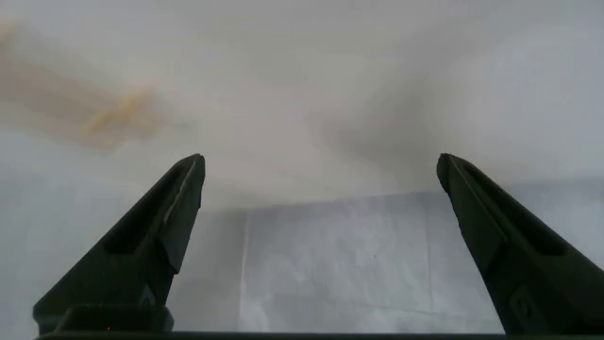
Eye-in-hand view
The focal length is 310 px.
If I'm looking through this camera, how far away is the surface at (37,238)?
51.7 centimeters
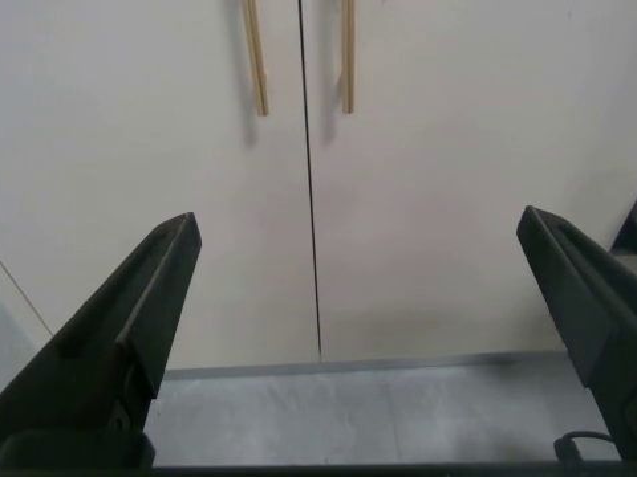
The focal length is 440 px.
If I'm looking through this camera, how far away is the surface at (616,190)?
46.1 centimeters
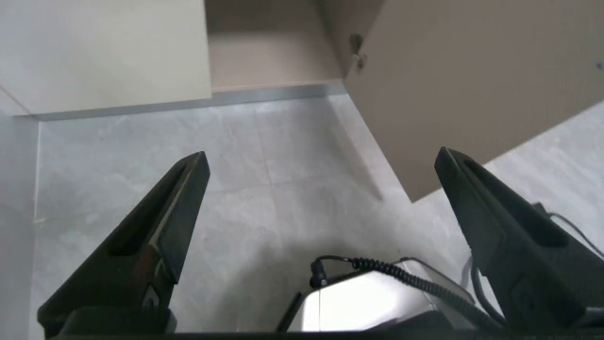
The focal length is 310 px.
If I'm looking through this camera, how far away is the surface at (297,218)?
81.2 centimeters
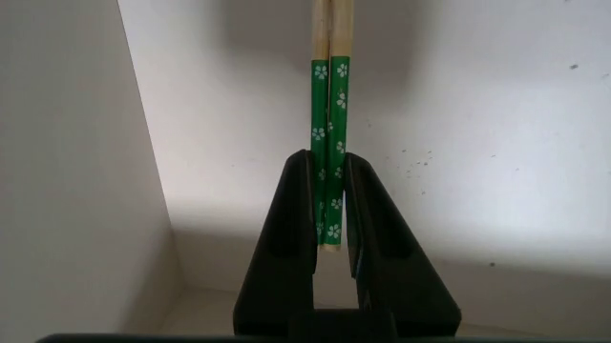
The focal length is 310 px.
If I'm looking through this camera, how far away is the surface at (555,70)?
13.2 centimeters
